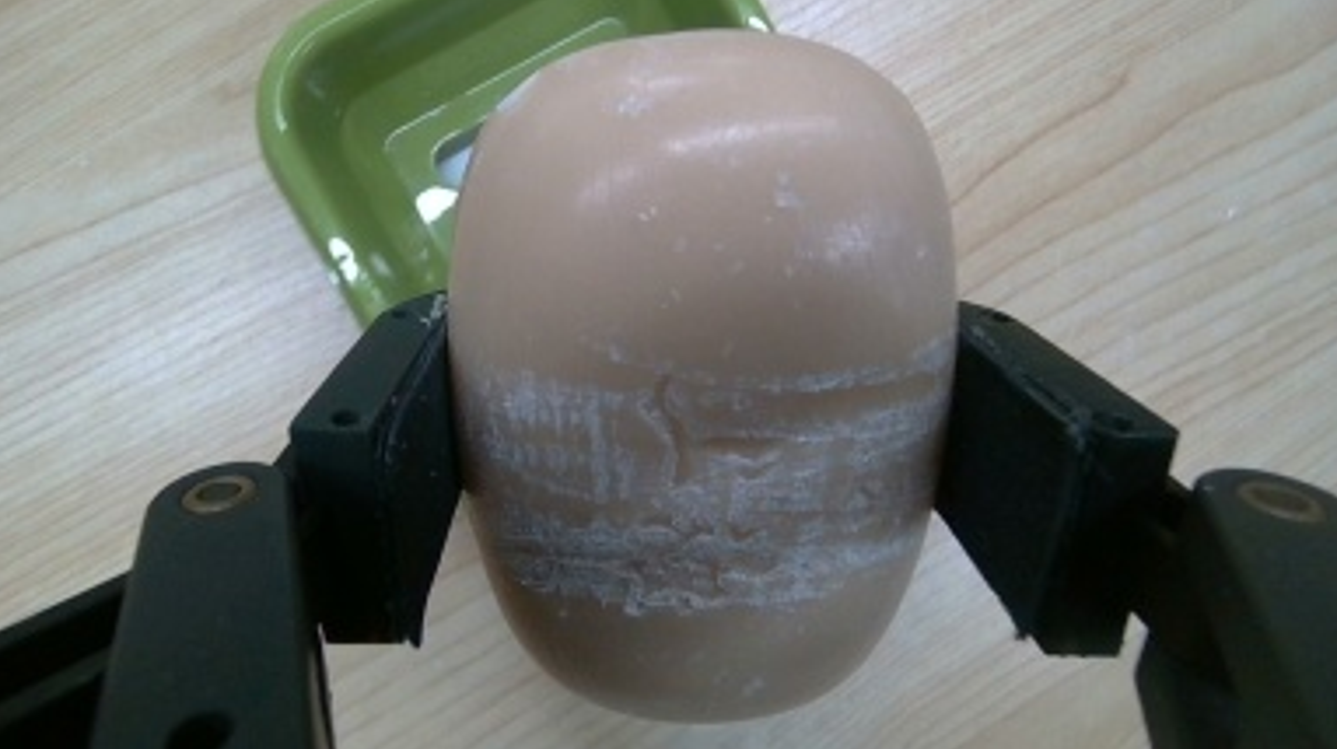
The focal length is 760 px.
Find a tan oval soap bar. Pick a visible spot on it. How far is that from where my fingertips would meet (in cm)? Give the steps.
Where the fingertips would meet: at (680, 350), depth ~ 11.2 cm
Tan oval soap bar: at (701, 295), depth ~ 6.3 cm
Forward = object depth - fingertip depth = 6.3 - 11.2 = -4.9 cm
Right of the fingertips ~ -0.3 cm
Down from the fingertips ~ -0.5 cm
Total distance = sqrt(forward**2 + right**2 + down**2) = sqrt((-4.9)**2 + (-0.3)**2 + (-0.5)**2) = 4.9 cm
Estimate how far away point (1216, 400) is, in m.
0.184
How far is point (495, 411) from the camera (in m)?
0.074
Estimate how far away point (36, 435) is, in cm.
16.3
